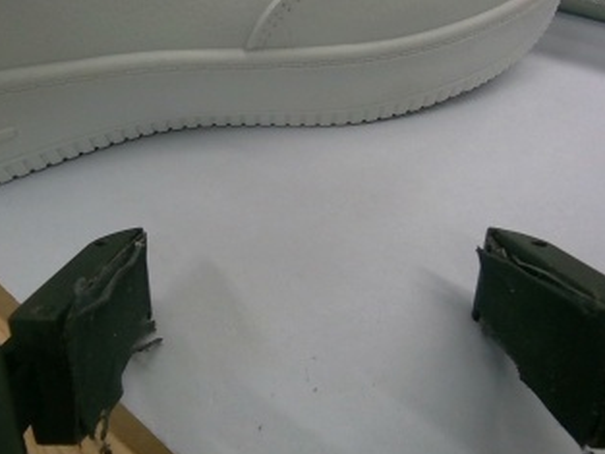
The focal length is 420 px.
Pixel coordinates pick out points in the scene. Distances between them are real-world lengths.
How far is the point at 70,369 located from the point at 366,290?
7.1cm

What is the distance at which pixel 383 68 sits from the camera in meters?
0.132

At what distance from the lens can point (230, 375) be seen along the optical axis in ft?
0.307

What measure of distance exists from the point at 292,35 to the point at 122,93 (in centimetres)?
5.2

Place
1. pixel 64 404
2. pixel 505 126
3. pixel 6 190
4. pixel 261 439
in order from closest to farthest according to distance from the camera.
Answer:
pixel 64 404 → pixel 261 439 → pixel 6 190 → pixel 505 126

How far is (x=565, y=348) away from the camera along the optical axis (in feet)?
0.224

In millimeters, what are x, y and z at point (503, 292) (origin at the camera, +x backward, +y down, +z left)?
(-81, 12, -38)

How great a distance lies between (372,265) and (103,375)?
7.0 cm

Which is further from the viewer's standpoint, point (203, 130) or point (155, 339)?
point (203, 130)

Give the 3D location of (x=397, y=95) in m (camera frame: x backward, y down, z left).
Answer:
(-0.142, -0.044, -0.031)

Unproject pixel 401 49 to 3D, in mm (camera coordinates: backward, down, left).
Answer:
(-128, -54, -29)

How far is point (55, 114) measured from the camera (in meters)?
0.116

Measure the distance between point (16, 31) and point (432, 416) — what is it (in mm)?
130

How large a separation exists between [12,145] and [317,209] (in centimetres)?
9.1

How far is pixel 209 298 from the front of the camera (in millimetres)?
105

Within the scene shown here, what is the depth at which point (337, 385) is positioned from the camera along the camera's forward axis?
0.307ft

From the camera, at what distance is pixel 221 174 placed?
131 millimetres

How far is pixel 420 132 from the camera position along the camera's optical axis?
0.147m

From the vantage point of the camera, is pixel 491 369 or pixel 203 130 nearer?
pixel 491 369

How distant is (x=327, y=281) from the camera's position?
110 mm

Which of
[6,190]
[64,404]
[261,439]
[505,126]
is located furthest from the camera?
[505,126]

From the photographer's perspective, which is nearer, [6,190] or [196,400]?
[196,400]

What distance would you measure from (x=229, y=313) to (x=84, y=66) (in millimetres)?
76
